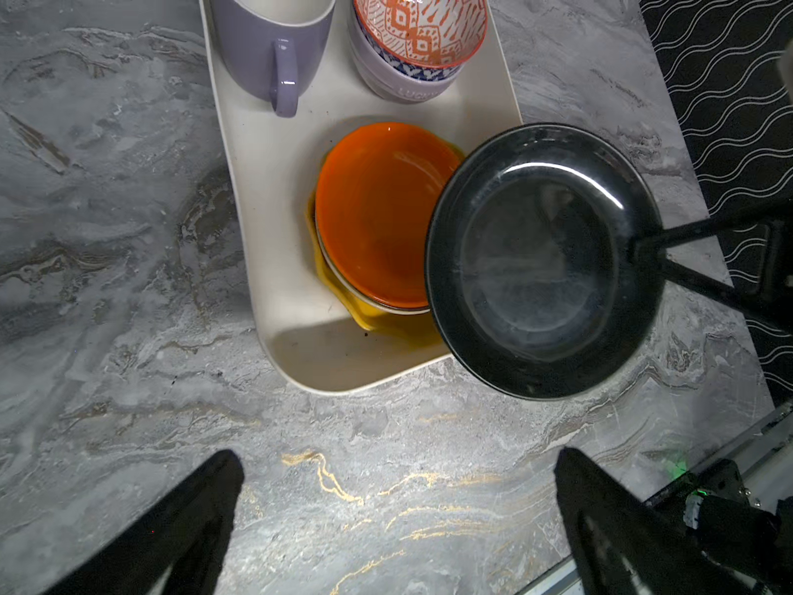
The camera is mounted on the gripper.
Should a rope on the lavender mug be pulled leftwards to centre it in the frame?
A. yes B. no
B. no
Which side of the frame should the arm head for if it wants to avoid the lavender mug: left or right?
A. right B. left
A. right
